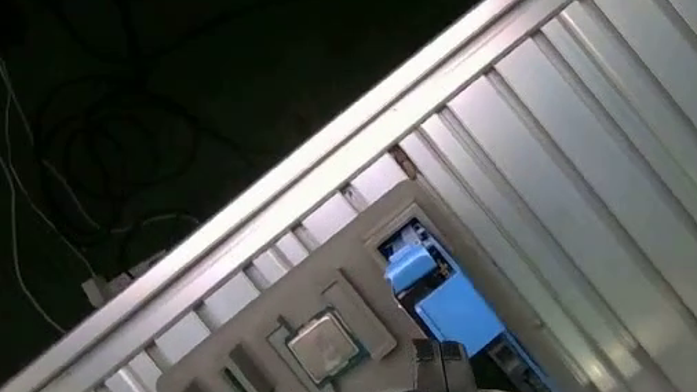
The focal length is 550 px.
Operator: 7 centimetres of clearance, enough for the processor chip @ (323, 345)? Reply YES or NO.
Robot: YES
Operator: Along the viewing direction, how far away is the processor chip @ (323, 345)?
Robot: 32.5 centimetres
